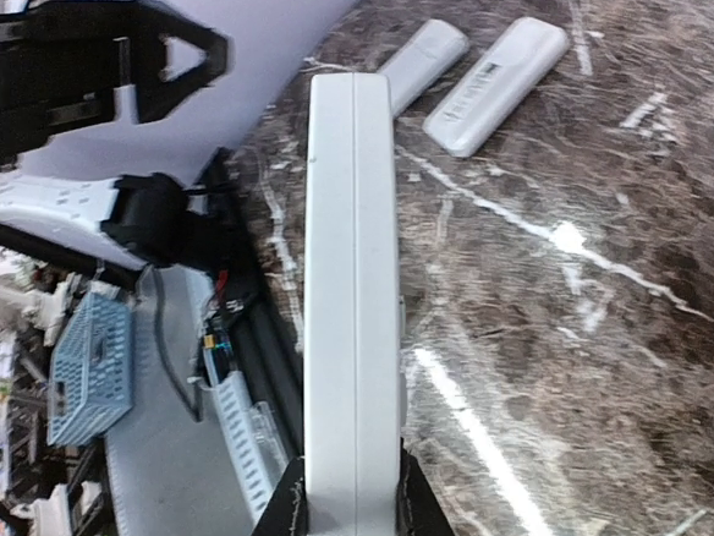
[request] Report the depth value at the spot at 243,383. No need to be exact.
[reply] 0.39 m
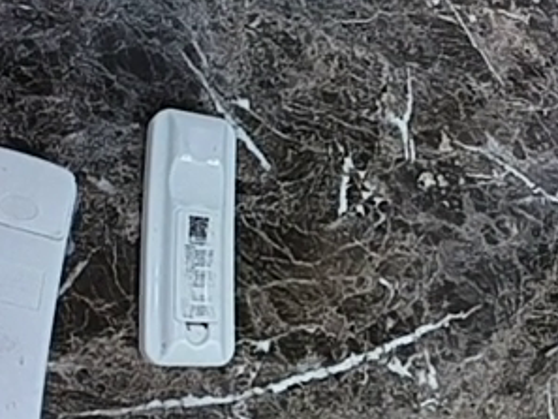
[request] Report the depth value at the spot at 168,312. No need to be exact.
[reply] 0.31 m
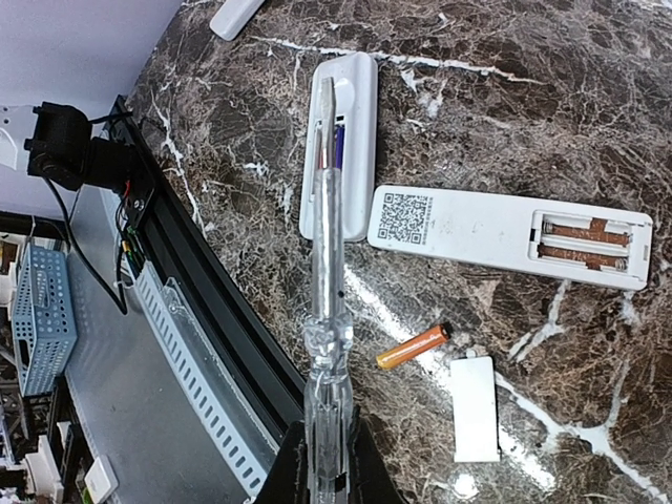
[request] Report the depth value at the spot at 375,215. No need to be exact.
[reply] 0.20 m
